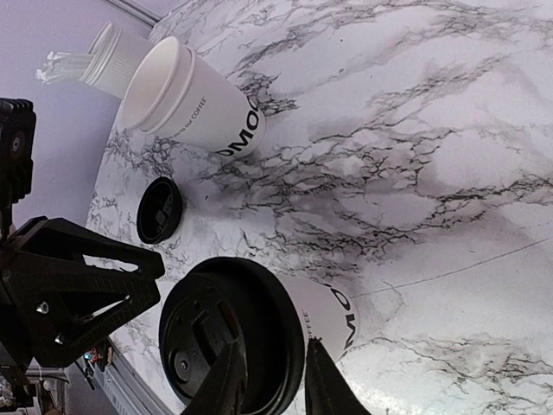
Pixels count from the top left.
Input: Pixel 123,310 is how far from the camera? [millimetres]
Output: 138 mm, roughly.
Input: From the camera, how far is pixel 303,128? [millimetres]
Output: 272 mm or so.
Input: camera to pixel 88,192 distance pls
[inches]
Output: The depth is 25.9 in.
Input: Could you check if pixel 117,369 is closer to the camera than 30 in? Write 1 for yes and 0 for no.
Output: 1
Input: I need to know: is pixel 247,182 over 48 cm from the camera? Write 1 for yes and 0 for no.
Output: 0
